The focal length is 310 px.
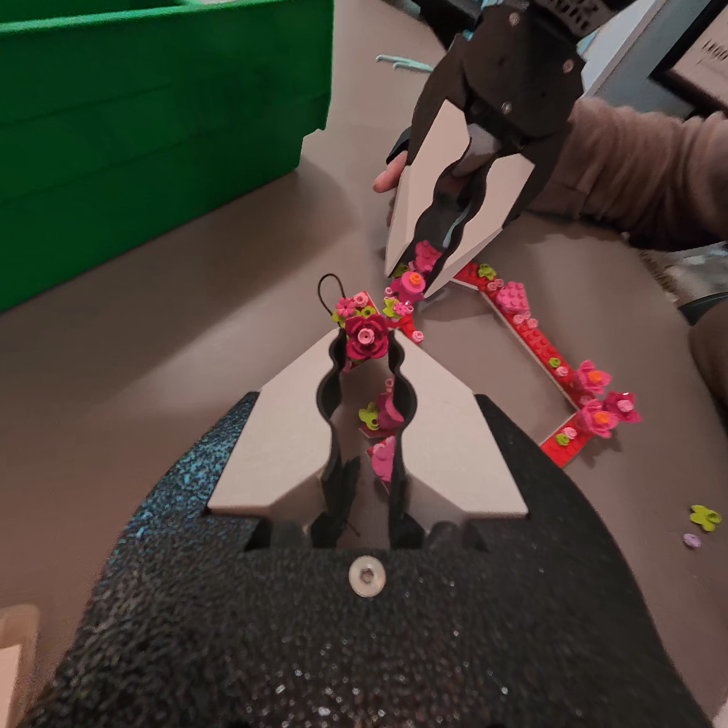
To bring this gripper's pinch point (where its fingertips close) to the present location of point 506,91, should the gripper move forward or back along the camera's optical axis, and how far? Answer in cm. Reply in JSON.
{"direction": "forward", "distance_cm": 2.4}

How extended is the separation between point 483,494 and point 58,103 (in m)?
0.192

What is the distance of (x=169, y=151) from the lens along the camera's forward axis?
15.8cm

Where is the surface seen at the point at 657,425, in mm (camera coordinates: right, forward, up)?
(224, 233, -47)

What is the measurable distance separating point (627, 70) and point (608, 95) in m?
0.103

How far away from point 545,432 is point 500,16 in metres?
0.244

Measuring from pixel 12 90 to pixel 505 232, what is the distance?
12.34 inches

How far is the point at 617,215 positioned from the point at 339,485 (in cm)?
38.6

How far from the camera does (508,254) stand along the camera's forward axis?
0.274 m

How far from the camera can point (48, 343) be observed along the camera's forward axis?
152mm

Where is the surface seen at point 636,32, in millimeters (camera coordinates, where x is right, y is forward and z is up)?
(1290, 1444, 1566)

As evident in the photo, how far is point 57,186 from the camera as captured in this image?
13.1 centimetres

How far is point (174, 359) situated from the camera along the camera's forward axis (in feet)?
0.538

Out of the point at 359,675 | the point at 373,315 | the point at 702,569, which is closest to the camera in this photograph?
the point at 359,675

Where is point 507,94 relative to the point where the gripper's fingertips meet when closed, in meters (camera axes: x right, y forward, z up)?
(0.083, 0.024, 0.140)

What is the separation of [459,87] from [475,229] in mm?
77

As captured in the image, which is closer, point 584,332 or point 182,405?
point 182,405

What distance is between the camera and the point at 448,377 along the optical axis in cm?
10.2

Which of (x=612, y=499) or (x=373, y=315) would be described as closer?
(x=373, y=315)

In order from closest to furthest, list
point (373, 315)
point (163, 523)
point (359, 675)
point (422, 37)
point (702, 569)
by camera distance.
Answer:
point (359, 675) < point (163, 523) < point (373, 315) < point (702, 569) < point (422, 37)

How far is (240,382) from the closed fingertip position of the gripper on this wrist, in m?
0.074

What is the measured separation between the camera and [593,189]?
295mm

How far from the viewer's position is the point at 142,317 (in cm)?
16.9

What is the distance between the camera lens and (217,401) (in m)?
0.161

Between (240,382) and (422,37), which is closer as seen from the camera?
(240,382)

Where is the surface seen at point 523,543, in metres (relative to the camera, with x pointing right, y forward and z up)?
(0.030, 0.058, -0.034)

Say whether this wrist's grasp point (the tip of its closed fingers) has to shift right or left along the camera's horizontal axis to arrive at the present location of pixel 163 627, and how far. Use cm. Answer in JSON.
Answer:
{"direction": "left", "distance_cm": 2.9}
